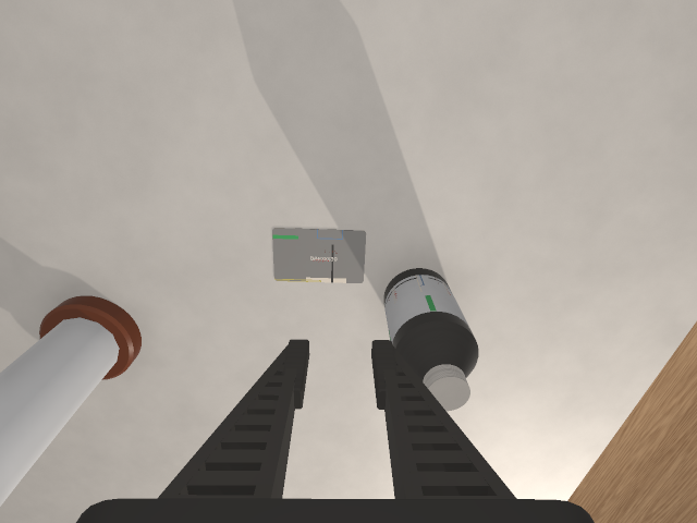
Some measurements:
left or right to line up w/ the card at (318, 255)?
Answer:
left
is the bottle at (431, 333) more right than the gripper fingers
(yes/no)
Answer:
yes
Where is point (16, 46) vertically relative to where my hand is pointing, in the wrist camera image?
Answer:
122 mm up
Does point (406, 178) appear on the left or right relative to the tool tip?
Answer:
right
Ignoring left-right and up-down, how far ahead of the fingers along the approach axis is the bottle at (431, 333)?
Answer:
about 132 mm
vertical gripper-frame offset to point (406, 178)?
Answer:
21 mm up
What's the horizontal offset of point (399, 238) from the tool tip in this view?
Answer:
52 mm to the right
